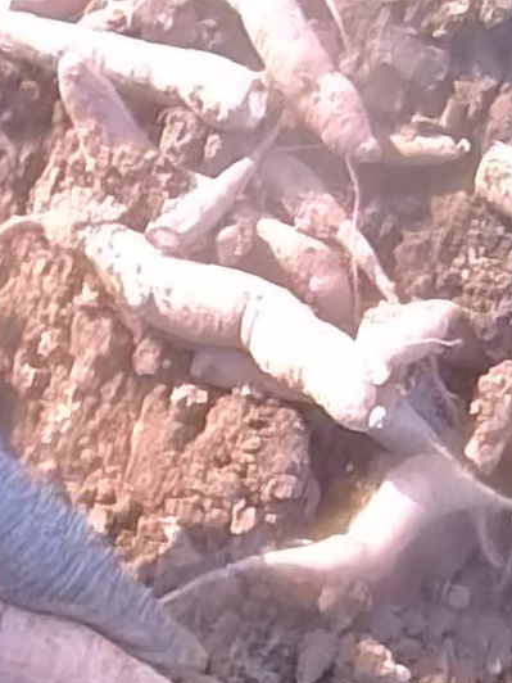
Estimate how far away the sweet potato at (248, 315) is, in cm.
48.7
